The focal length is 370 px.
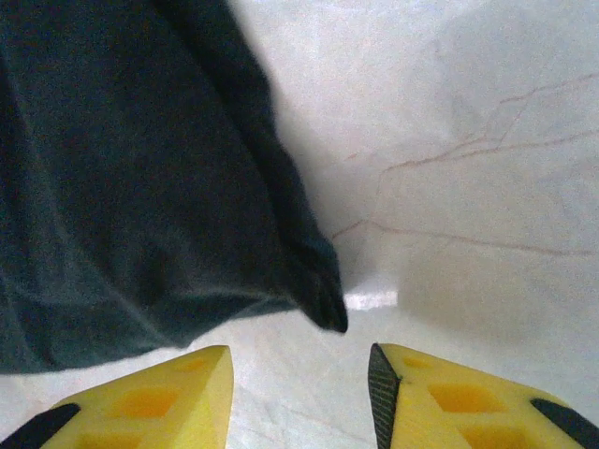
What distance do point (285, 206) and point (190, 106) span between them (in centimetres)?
3.9

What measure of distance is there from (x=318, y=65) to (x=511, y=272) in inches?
2.61

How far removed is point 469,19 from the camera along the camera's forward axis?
71 millimetres

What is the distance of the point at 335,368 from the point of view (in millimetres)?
120

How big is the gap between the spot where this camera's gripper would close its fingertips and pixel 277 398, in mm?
57

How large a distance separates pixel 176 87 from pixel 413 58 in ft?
0.21

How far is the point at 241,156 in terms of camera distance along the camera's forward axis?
0.337 ft

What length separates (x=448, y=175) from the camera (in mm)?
83

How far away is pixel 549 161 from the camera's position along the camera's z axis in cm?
7.4

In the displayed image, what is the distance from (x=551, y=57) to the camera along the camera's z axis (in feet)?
0.22

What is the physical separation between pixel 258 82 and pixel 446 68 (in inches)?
1.80

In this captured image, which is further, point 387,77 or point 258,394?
point 258,394

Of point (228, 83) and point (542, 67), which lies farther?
point (228, 83)

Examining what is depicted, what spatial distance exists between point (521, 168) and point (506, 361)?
50mm

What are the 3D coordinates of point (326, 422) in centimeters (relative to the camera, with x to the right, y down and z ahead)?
(1.1, 7.1, 13.2)

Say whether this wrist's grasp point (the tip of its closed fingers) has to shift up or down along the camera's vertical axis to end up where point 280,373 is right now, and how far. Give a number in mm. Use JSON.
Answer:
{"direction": "down", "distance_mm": 19}

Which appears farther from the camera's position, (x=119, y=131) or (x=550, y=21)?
(x=119, y=131)

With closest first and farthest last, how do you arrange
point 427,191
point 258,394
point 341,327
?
1. point 427,191
2. point 341,327
3. point 258,394

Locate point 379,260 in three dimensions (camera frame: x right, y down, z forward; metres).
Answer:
(0.023, 0.009, 0.099)

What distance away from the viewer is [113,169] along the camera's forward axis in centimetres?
12.2

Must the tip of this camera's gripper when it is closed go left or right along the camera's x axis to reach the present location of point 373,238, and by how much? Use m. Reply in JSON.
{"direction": "right", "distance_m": 0.019}

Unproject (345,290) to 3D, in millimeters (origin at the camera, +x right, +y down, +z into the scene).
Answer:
(15, 19, 107)

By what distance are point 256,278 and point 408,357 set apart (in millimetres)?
47

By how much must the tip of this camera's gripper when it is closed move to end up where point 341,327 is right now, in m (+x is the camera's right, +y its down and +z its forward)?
(0.012, -0.004, 0.018)

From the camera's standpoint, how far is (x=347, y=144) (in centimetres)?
9.1

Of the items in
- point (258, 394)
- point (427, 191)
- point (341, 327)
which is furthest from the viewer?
point (258, 394)

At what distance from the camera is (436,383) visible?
0.07 m
